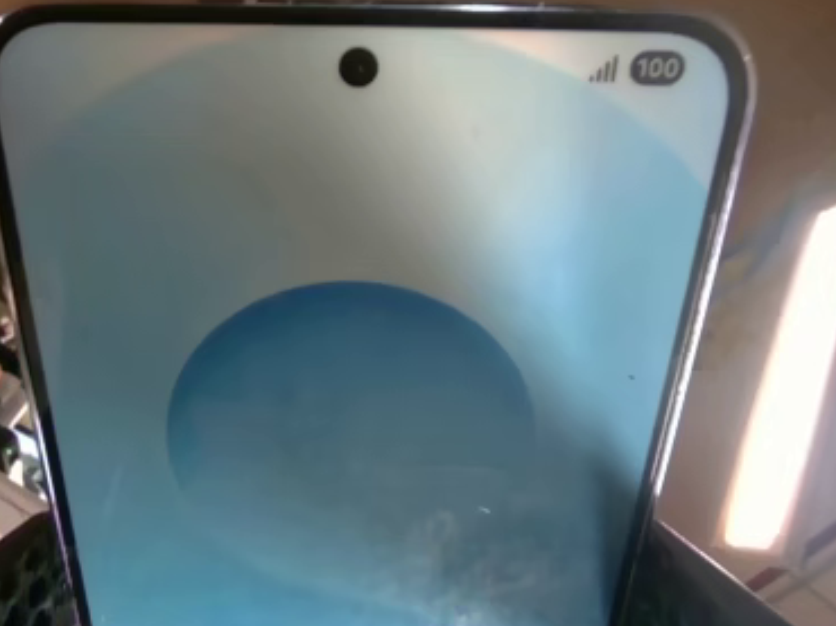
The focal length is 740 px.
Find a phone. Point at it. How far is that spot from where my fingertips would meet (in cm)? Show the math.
Where the fingertips would meet: pixel (339, 550), depth ≈ 9.5 cm
Phone: pixel (362, 209), depth ≈ 7.4 cm
Ahead = object depth − fingertip depth = 7.4 − 9.5 = -2.1 cm
Right of the fingertips ≈ 0.3 cm
Down from the fingertips ≈ -4.2 cm
Straight-line distance = √(ahead² + right² + down²) = √((-2.1)² + 0.3² + (-4.2)²) = 4.7 cm
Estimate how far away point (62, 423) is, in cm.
8.4
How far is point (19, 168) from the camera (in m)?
0.073
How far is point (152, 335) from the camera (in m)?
0.080
